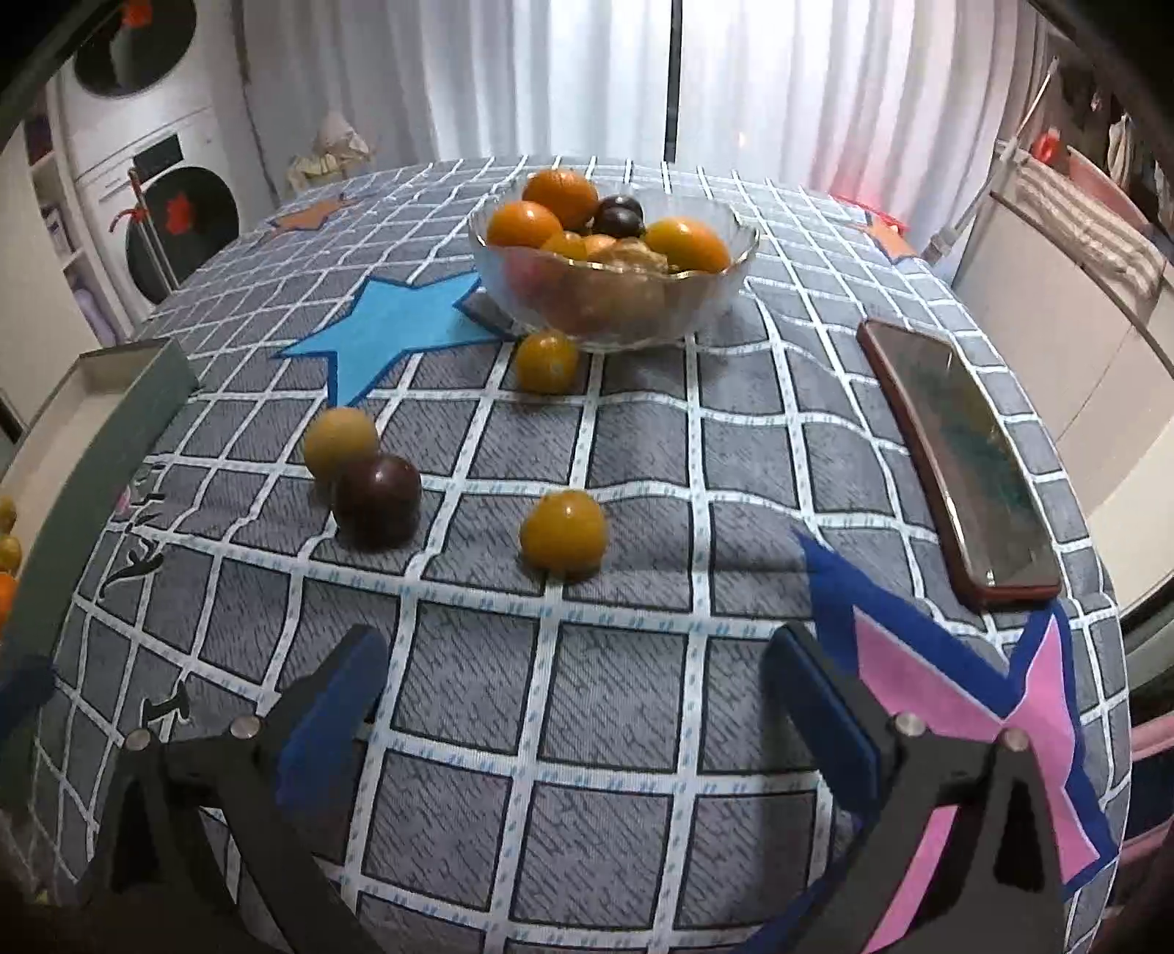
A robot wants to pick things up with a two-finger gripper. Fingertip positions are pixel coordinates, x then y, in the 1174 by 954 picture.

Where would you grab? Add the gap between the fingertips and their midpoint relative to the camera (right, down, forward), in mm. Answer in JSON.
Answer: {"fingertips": [[275, 548], [440, 411]], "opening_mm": 75, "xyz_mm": [-73, -8, 138]}

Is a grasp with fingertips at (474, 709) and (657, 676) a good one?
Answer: No

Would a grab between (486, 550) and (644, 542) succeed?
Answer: Yes

